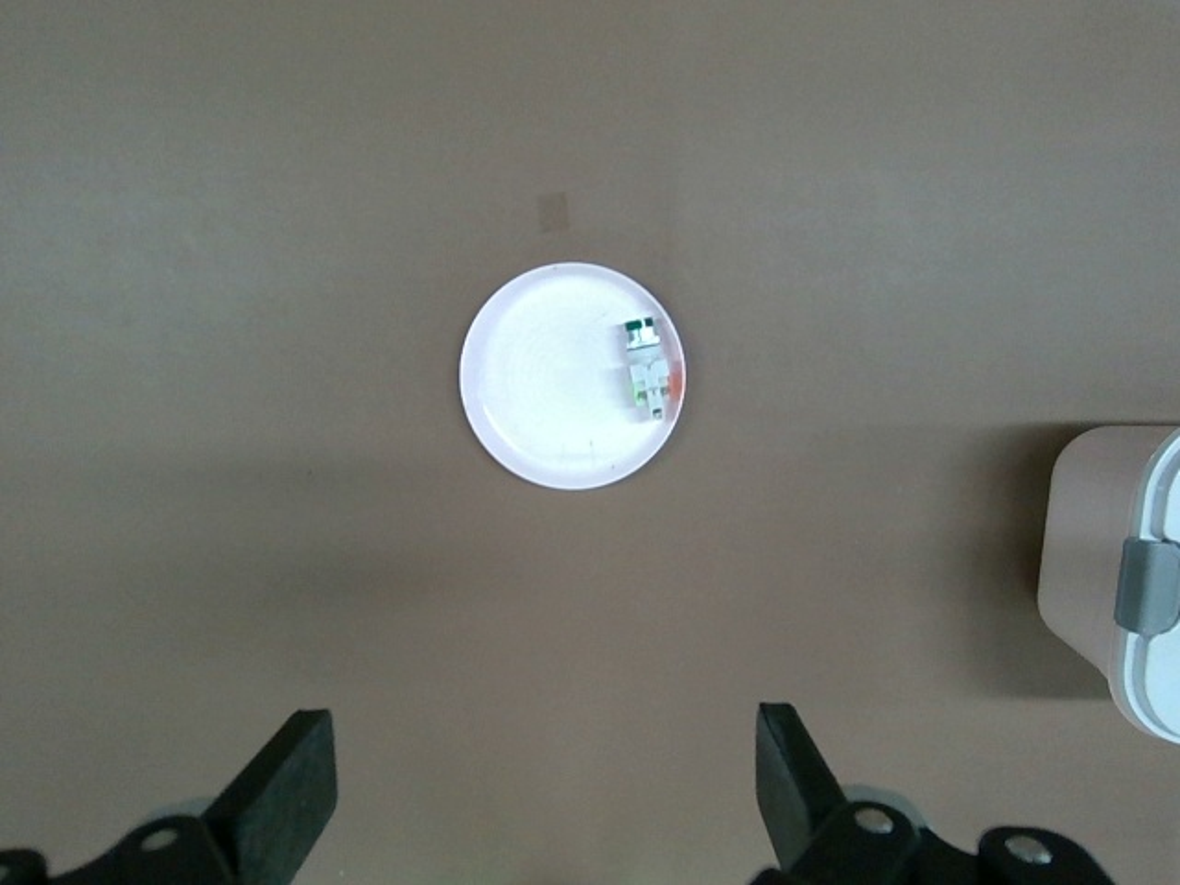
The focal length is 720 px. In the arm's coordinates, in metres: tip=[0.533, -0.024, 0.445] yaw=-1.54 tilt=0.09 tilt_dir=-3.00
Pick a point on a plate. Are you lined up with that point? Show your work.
Plate: at (550, 410)
Going straight down, the gripper lands at: (578, 430)
Gap right in the picture: about -0.022 m
Gap up in the picture: about 0.018 m
Picture right, in the arm's axes = (cos(yaw), sin(yaw)) = (cos(-1.54), sin(-1.54)) = (0.031, -1.000)
Picture up, in the arm's axes = (-sin(yaw), cos(yaw)) = (1.000, 0.031)
Move = gap right * picture right + gap up * picture up = -0.022 * (0.031, -1.000) + 0.018 * (1.000, 0.031) = (0.017, 0.023) m
Target = tip + move = (0.533, -0.024) + (0.017, 0.023) = (0.550, -0.001) m
Distance to move = sqrt(0.017^2 + 0.023^2) = 0.029 m
Lined up (within 0.02 m)? 0.029 >= 0.02, so no
